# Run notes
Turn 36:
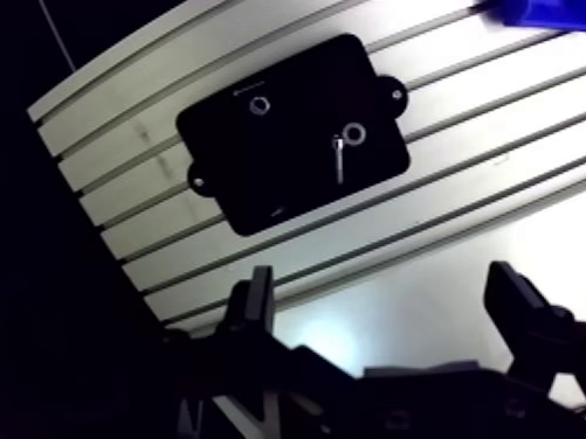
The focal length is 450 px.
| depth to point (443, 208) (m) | 0.47 |
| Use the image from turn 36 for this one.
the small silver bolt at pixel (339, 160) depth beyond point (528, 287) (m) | 0.30 |
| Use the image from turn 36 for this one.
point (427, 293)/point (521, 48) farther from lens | point (427, 293) |
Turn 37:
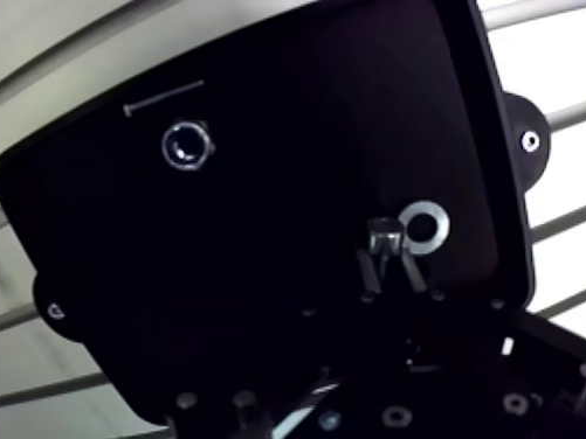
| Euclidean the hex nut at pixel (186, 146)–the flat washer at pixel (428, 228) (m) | 0.10 |
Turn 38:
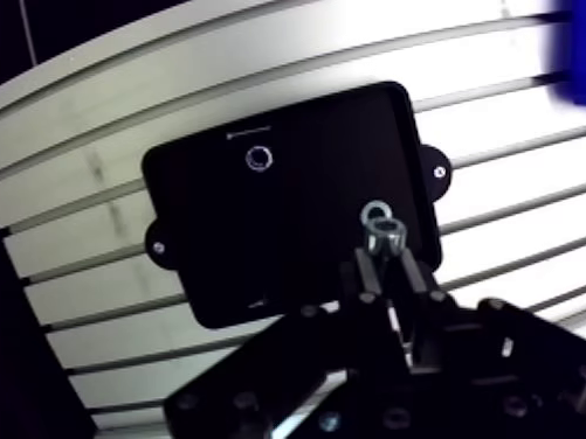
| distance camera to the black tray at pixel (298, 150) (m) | 0.32 |
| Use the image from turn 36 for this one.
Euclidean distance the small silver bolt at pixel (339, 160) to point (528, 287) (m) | 0.32 |
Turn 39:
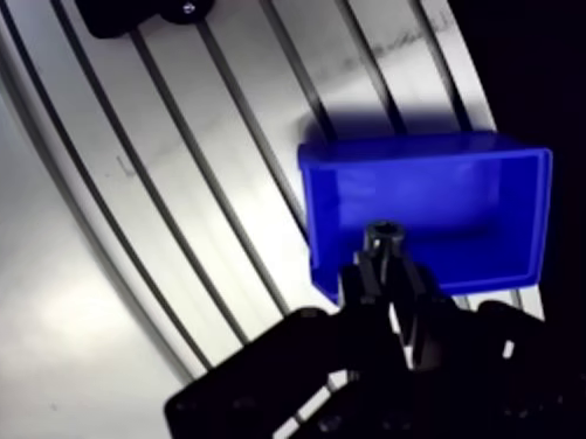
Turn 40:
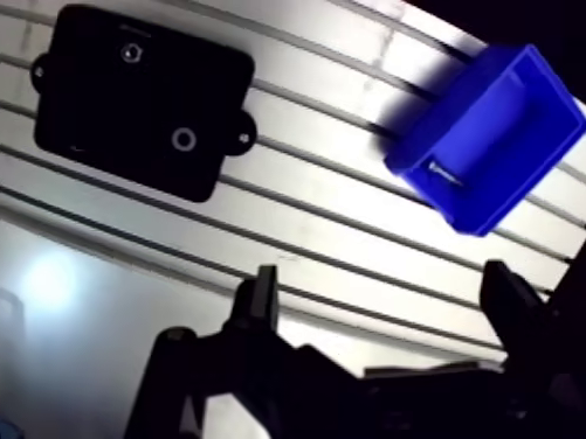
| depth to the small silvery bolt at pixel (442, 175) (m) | 0.43 |
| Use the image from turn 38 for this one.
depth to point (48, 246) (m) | 0.35 |
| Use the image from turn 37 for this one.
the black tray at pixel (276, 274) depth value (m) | 0.18 |
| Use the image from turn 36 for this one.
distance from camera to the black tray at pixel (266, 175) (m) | 0.46 |
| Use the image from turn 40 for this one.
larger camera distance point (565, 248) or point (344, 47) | point (565, 248) |
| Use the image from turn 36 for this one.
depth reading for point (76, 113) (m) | 0.45 |
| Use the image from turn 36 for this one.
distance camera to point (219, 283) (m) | 0.53 |
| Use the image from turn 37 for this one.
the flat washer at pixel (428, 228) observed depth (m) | 0.18 |
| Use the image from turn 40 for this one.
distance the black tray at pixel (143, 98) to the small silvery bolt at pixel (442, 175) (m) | 0.30 |
